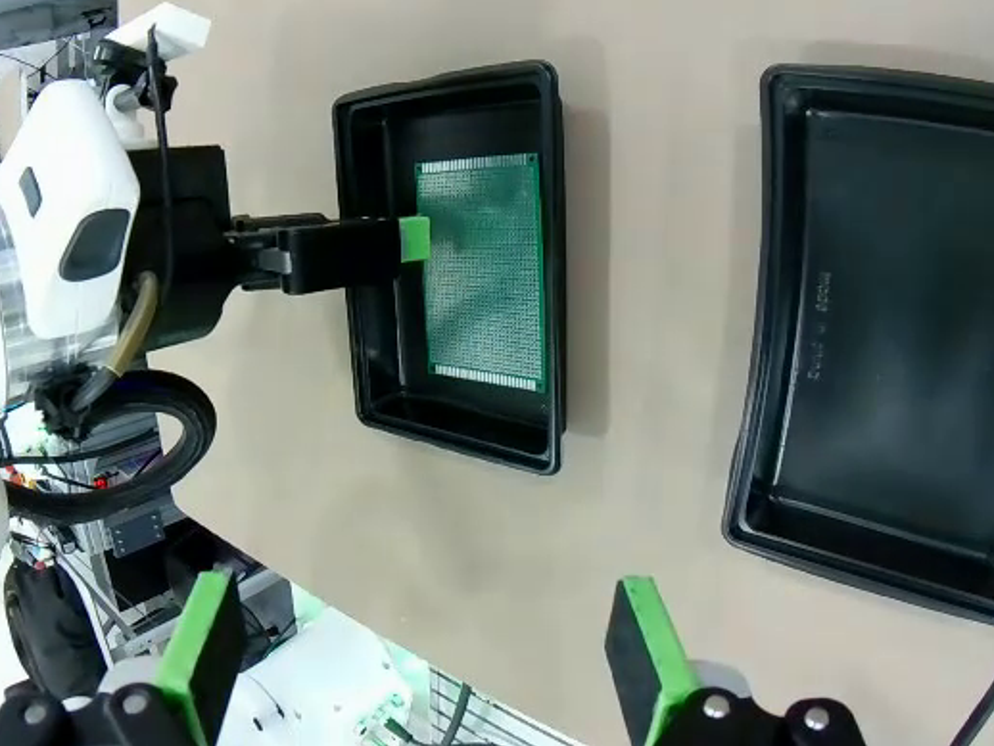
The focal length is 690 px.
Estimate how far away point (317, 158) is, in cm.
41.8
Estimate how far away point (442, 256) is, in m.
0.369
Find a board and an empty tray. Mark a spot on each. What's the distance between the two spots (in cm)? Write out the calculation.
Board: pixel (484, 267), depth ≈ 35.1 cm
Empty tray: pixel (897, 346), depth ≈ 22.0 cm
Offset across the image ≈ 15.9 cm
Depth offset = 35.1 - 22.0 = 13.1 cm
Straight-line distance = sqrt(offset across the image^2 + depth offset^2) = sqrt(15.9^2 + 13.1^2) = 20.6 cm
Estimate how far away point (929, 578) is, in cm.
20.7
